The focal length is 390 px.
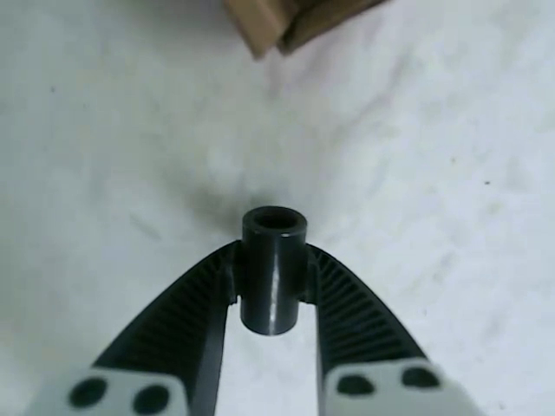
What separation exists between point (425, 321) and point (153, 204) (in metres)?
0.11

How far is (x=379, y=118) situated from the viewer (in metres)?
0.12

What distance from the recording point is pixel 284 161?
124mm

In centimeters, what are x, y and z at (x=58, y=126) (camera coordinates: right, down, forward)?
(-7.0, -2.5, 12.1)

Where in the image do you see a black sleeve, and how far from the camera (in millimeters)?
(275, 277), 116 millimeters

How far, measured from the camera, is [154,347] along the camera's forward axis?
8.5cm

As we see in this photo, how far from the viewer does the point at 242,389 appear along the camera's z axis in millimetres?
171

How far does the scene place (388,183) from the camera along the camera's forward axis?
12.6 cm

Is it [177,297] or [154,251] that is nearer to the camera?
[177,297]

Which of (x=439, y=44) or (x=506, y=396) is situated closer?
(x=439, y=44)

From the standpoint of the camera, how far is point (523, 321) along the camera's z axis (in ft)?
0.49

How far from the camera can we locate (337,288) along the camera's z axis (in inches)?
4.09

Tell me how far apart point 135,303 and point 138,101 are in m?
0.08

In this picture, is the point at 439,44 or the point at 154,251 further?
the point at 154,251

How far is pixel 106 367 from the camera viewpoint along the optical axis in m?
0.08

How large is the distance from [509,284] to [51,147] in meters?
0.16

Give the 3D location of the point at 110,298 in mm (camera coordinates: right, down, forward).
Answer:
(-66, 34, 149)
